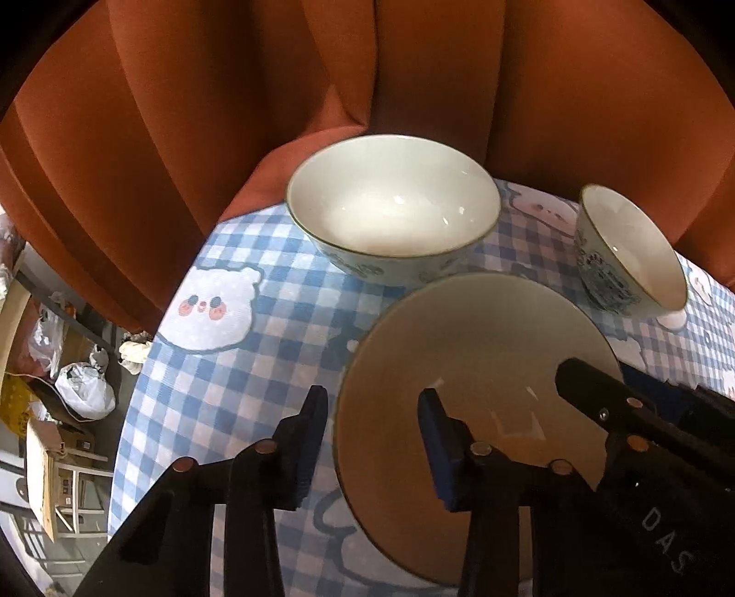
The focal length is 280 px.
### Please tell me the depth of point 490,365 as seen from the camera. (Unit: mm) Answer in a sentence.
In this image, the depth of point 490,365 is roughly 128 millimeters.

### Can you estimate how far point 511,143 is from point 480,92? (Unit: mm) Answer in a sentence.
The distance separating point 480,92 and point 511,143 is roughly 68 millimeters.

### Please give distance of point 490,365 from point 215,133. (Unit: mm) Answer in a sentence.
From point 490,365 to point 215,133 it is 337 millimeters.

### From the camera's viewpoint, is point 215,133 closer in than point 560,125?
No.

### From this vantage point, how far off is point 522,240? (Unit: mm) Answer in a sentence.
The distance from the camera to point 522,240 is 219 millimeters.

